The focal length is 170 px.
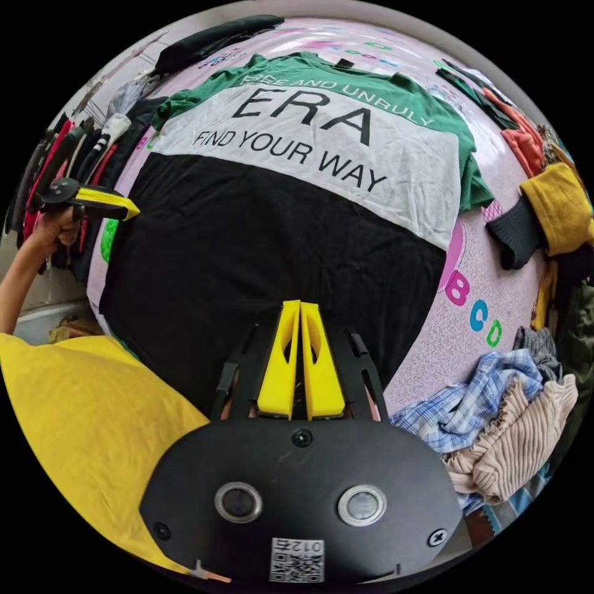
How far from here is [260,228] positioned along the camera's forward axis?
0.231 metres

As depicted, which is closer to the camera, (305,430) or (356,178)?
(305,430)

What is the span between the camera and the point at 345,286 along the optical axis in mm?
221

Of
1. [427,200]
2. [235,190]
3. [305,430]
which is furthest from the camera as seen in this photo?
[235,190]

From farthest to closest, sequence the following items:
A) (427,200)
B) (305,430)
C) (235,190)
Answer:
(235,190), (427,200), (305,430)

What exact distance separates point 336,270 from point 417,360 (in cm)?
18.6

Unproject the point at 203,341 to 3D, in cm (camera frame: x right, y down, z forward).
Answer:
(-14.9, 6.3, 25.7)

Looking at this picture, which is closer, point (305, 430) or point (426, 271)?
point (305, 430)

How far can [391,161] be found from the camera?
0.183 metres

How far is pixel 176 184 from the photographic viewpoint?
0.241 metres

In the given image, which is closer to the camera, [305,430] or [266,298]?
[305,430]

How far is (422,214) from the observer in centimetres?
18.3

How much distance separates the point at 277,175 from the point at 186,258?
196mm

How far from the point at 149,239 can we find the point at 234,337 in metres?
0.268

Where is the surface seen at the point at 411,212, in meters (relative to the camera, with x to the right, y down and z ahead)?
(0.158, -0.122, 0.188)

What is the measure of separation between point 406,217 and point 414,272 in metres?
0.076

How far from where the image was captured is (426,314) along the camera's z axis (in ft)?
0.666

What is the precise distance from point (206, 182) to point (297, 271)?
0.227 meters

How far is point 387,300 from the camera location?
0.212m

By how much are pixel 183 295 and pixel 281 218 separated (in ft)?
0.659

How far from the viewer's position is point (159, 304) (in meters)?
0.265

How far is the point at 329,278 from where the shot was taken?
224 mm

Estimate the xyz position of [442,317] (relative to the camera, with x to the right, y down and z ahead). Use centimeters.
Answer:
(22.2, 2.2, 20.7)
